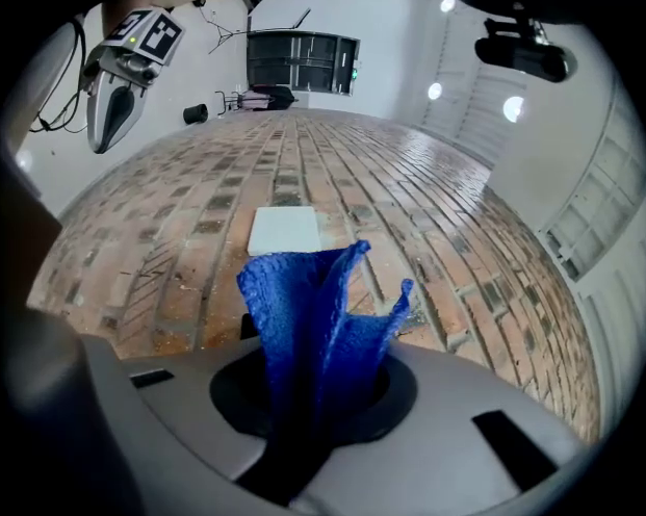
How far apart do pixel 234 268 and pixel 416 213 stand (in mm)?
322

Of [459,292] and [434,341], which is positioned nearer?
[434,341]

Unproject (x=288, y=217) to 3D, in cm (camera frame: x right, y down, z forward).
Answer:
(-4.8, -5.6, 21.4)

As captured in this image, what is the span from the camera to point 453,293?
0.561ft

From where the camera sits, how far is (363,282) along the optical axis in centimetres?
17.3

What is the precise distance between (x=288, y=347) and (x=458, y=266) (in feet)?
0.87

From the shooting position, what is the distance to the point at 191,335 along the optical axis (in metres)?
0.12

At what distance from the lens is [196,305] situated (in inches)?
5.27

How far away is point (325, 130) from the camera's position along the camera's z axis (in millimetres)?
723

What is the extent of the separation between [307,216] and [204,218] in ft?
0.55

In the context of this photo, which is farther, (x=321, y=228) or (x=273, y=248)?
(x=321, y=228)

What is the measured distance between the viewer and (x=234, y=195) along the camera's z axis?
0.847 ft

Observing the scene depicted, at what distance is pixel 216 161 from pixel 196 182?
134 mm

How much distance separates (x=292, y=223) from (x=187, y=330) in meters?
0.17

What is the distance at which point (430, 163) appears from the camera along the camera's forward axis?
56.4cm

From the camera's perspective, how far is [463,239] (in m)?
0.25

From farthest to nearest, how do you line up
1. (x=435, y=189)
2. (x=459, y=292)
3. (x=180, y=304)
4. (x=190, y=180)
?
1. (x=435, y=189)
2. (x=190, y=180)
3. (x=459, y=292)
4. (x=180, y=304)

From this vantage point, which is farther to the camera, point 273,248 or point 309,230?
point 309,230

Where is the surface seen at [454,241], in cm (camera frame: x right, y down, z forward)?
(24.0, -2.8, 23.7)

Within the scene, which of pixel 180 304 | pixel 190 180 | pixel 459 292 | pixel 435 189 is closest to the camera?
pixel 180 304

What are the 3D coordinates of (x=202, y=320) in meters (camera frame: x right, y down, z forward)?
(-0.117, 0.062, 0.126)

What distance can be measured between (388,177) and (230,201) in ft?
1.25

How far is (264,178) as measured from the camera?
0.30 m
